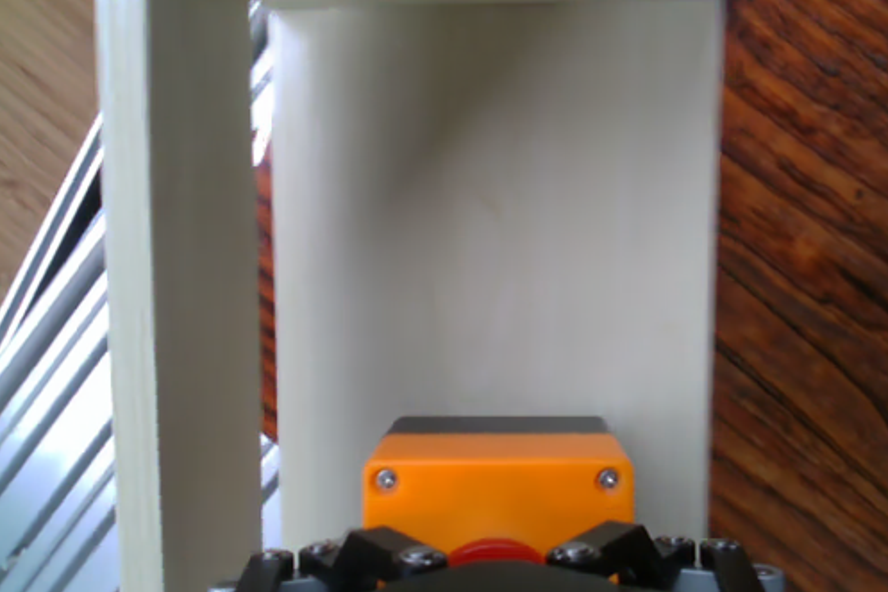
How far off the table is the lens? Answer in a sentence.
The lens's height over the table is 0.571 metres.

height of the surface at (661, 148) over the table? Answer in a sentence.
Measured up from the table, the surface at (661, 148) is at 0.256 metres.

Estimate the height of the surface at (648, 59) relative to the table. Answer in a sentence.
The surface at (648, 59) is 0.256 metres above the table.

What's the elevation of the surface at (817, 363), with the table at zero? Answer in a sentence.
The surface at (817, 363) is 0.000 metres above the table.

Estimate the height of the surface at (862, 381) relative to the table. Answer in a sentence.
Relative to the table, the height of the surface at (862, 381) is 0.000 metres.

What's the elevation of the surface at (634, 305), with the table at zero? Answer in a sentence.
Relative to the table, the height of the surface at (634, 305) is 0.255 metres.

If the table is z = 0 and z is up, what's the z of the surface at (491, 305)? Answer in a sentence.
The surface at (491, 305) is 0.254 metres above the table.

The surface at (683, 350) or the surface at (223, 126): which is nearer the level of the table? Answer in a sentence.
The one that's lower is the surface at (683, 350).

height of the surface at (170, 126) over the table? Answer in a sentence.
Measured up from the table, the surface at (170, 126) is at 0.351 metres.

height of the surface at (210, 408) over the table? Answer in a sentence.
Relative to the table, the height of the surface at (210, 408) is 0.330 metres.

